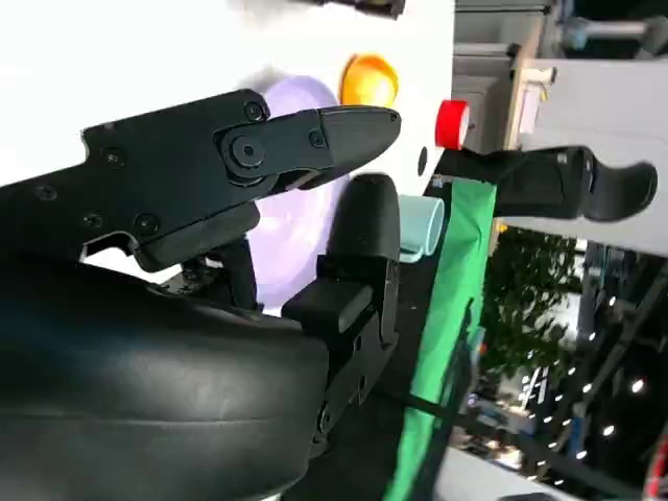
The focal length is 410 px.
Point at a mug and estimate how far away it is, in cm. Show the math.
Location: (421, 213)
Opposite edges: (421, 196), (421, 257)
Size in pixels = 257 - 196 = 61 px
Real size: about 8.3 cm
Depth = focal length * real size / size in pixels = 410 * 8.3 / 61 = 55.8 cm
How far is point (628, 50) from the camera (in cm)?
195.5
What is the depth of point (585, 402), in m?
4.840
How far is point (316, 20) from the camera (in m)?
0.361
